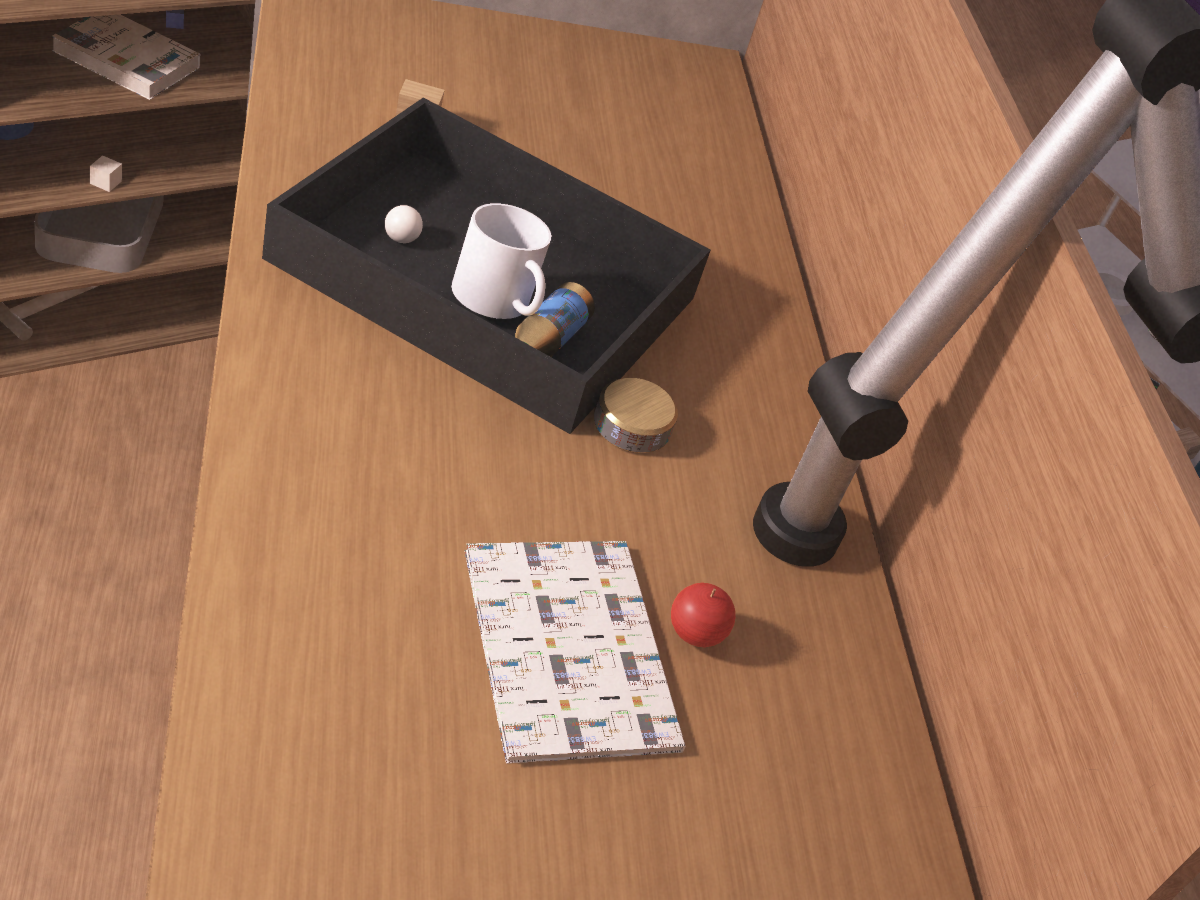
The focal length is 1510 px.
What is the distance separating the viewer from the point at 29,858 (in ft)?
6.734

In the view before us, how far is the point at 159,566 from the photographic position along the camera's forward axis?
2.438 meters

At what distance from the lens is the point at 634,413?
61.93 inches

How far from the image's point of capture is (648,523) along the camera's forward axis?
1517mm

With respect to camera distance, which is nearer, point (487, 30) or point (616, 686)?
point (616, 686)

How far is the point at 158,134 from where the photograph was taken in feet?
8.648

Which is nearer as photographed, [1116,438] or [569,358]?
[1116,438]

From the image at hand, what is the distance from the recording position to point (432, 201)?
1.798m

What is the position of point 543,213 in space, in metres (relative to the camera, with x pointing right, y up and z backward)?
(-0.068, 0.284, -1.816)

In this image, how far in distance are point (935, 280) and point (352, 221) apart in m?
0.721

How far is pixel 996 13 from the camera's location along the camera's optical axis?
456.8 centimetres

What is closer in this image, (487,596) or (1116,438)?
(1116,438)

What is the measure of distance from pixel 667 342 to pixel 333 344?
1.249 ft

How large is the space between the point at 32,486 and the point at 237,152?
26.57 inches

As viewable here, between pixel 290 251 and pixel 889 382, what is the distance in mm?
669

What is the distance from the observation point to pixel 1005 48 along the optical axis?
173.99 inches

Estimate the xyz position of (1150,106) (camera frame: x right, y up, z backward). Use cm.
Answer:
(43.5, 27.1, -119.2)
